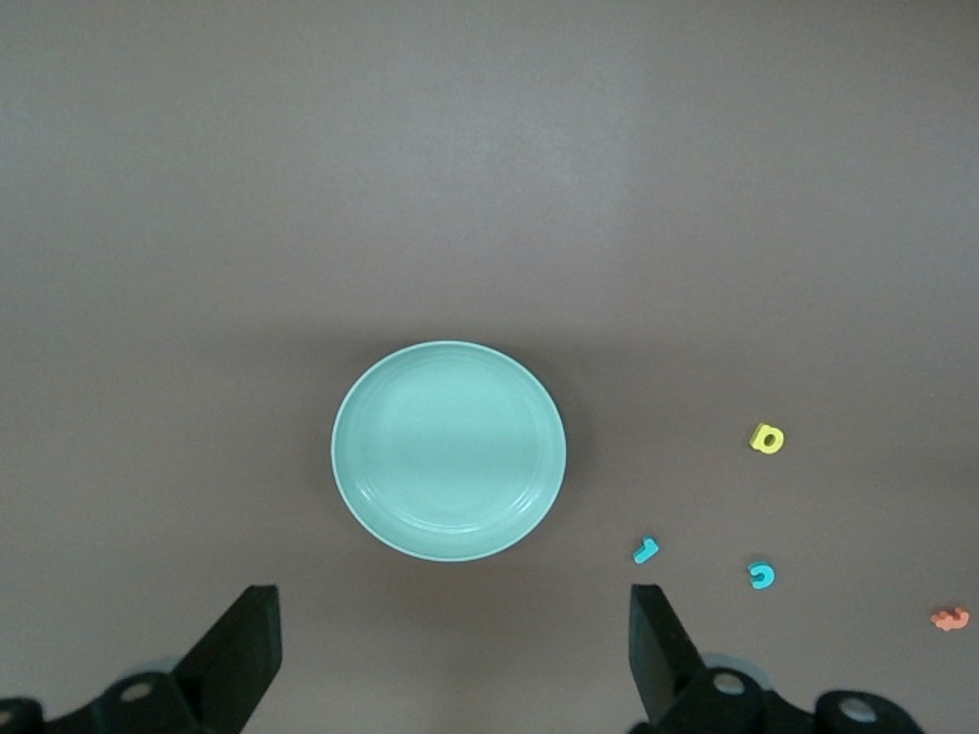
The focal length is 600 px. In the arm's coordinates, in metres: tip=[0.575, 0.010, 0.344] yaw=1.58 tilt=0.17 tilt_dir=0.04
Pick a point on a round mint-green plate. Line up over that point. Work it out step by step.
Round mint-green plate: pixel (447, 431)
Spot straight below the gripper: (478, 347)
Gap right in the picture ≈ -0.030 m
Gap up in the picture ≈ -0.079 m
Picture right, in the arm's axes = (cos(yaw), sin(yaw)) = (cos(1.58), sin(1.58)) = (-0.009, 1.000)
Picture up, in the arm's axes = (-sin(yaw), cos(yaw)) = (-1.000, -0.009)
Move = gap right * picture right + gap up * picture up = -0.030 * (-0.009, 1.000) + (-0.079) * (-1.000, -0.009) = (0.079, -0.029) m
New position = tip + move = (0.575, 0.010) + (0.079, -0.029) = (0.654, -0.019) m
Length of the move = sqrt(0.079^2 + (-0.029)^2) = 0.084 m
Lined up before the move (within 0.02 m)? 0.084 >= 0.02, so no
